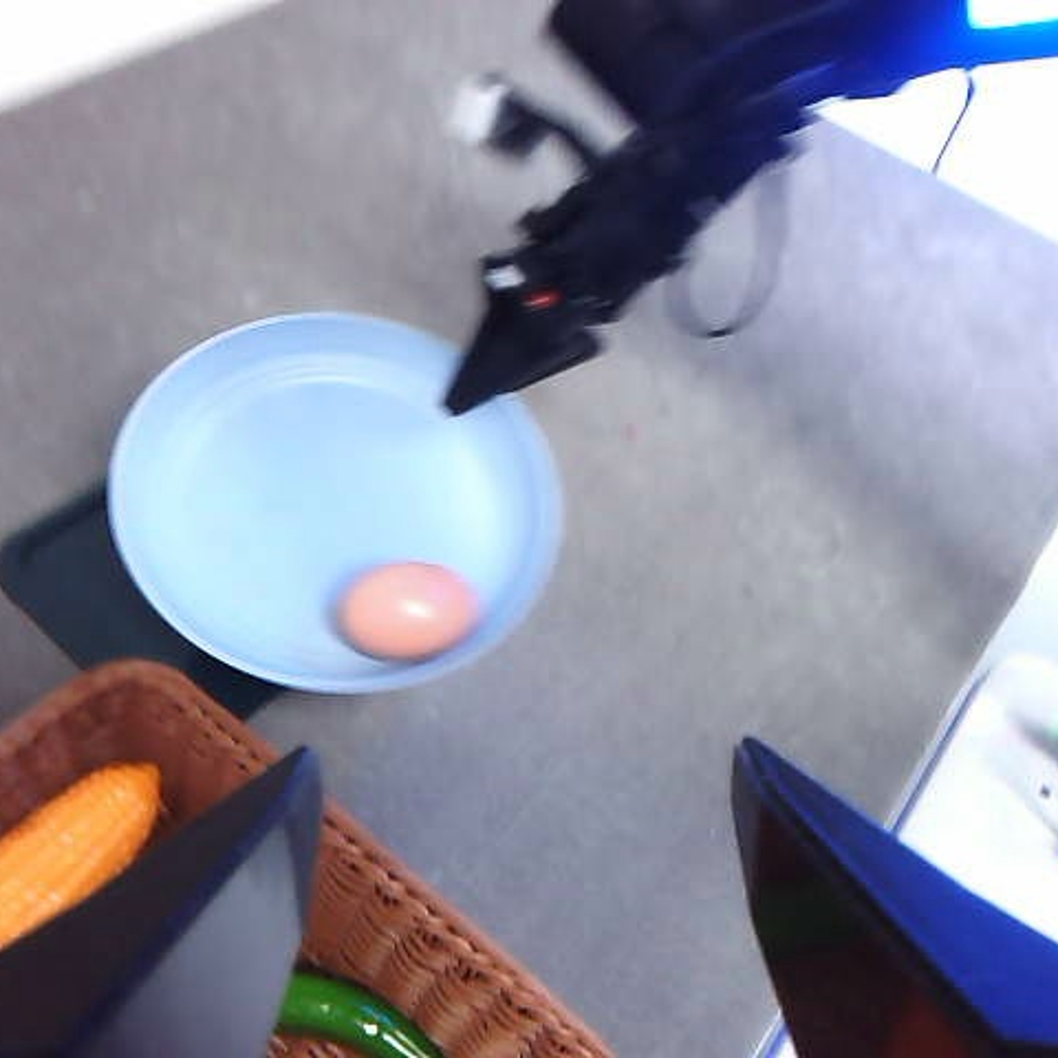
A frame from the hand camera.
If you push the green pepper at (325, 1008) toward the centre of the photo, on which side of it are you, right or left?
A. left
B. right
A
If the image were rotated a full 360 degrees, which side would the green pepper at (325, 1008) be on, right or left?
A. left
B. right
A
